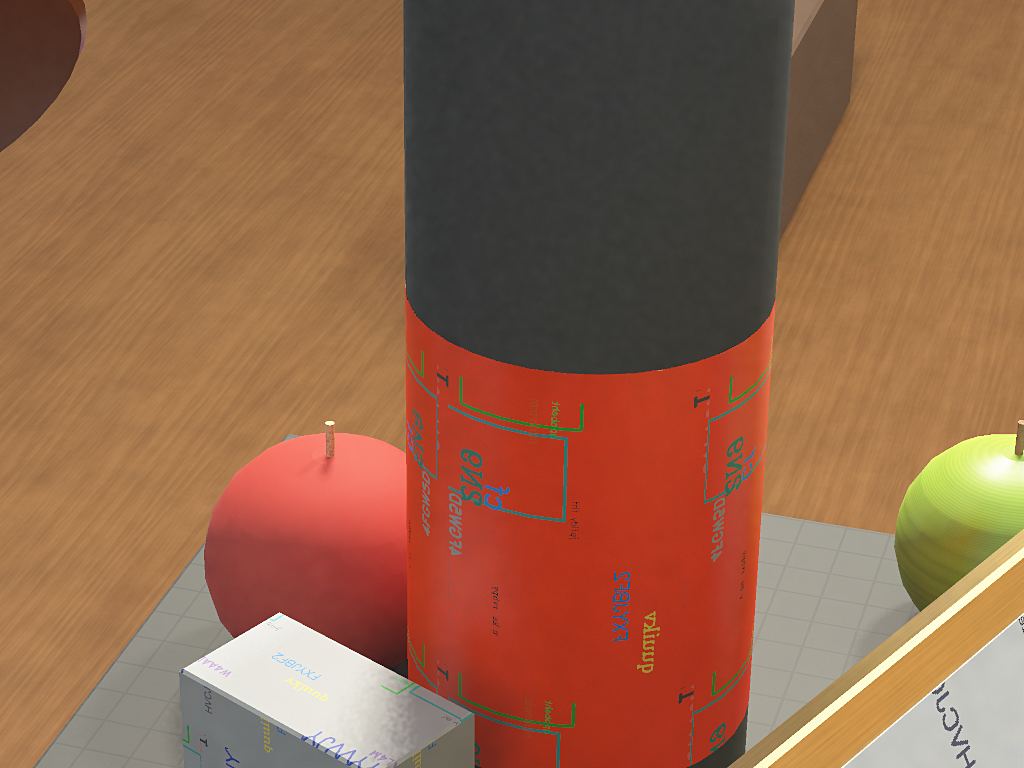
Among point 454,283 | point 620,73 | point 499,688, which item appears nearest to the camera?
point 620,73

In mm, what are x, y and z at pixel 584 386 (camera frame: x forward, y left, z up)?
(608, -16, -1)

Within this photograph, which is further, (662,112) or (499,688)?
(499,688)

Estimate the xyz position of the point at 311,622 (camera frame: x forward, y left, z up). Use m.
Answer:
(0.732, 0.054, -0.064)

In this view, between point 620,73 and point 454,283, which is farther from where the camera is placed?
point 454,283

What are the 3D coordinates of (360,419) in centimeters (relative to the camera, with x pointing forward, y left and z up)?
(242.0, 13.5, -3.2)

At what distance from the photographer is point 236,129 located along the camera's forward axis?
2.98m

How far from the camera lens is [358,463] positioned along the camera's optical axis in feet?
2.45

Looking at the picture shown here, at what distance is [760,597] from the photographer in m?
0.81

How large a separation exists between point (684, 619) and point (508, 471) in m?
0.06

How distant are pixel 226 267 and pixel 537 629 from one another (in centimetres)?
206.9

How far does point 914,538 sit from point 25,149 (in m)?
2.27

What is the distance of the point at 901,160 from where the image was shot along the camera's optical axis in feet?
9.61

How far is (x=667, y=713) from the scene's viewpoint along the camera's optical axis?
25.88 inches

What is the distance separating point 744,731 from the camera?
2.278 feet

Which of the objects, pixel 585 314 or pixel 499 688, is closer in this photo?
pixel 585 314

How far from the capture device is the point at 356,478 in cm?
74.0

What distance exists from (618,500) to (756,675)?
0.550 feet

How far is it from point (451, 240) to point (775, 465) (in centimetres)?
177.1

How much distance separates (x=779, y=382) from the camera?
2.49 meters

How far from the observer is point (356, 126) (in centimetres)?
299.2

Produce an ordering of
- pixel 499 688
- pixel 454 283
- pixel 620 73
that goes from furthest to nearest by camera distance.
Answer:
pixel 499 688, pixel 454 283, pixel 620 73

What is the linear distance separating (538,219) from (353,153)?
2.35 metres
